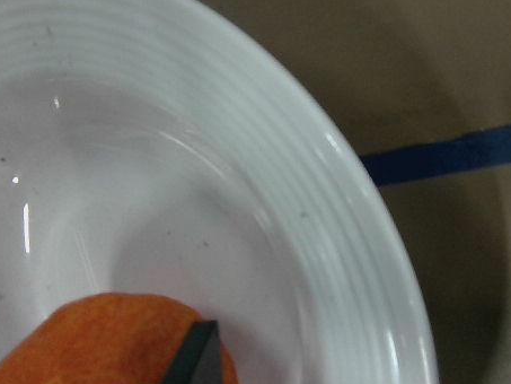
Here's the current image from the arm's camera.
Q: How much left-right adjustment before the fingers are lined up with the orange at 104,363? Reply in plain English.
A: The arm's lateral step to align the jaws with the orange at 104,363 is 6.9 cm to the left.
